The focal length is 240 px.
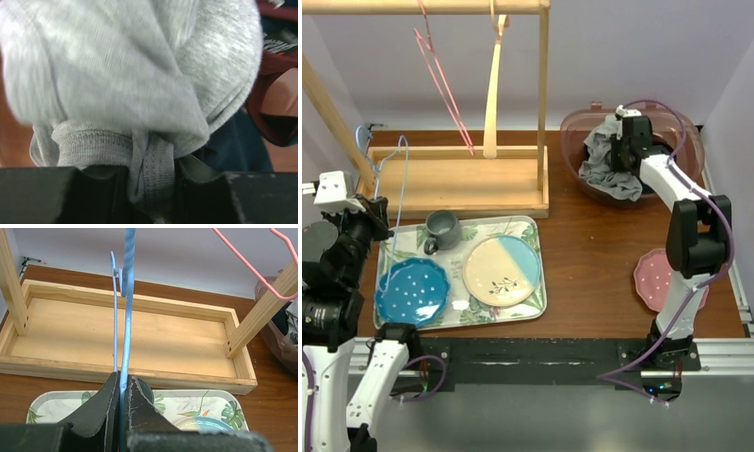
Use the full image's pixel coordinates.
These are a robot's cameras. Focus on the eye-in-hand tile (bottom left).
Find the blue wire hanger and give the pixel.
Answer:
[128,282]

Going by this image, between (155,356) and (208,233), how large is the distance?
37.8cm

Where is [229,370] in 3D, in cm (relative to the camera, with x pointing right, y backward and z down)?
(20.1, -60.8, 7.7)

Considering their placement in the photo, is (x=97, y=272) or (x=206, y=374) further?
(x=97, y=272)

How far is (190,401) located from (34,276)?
0.55 metres

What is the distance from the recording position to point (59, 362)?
470 mm

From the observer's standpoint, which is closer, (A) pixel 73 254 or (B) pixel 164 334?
(B) pixel 164 334

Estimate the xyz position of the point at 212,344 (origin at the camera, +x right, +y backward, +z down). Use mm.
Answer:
(172, -648, 11)

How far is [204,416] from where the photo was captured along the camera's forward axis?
50.9cm

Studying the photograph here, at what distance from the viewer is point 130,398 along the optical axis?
99mm

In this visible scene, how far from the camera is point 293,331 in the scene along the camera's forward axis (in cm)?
62.8

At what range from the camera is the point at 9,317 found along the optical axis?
1.638ft

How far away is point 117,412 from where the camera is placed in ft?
0.29

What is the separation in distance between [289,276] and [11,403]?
1.900 ft

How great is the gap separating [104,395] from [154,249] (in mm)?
668

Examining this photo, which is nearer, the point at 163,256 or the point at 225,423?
the point at 225,423

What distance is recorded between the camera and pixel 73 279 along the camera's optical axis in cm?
68.5

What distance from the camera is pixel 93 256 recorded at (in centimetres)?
71.7
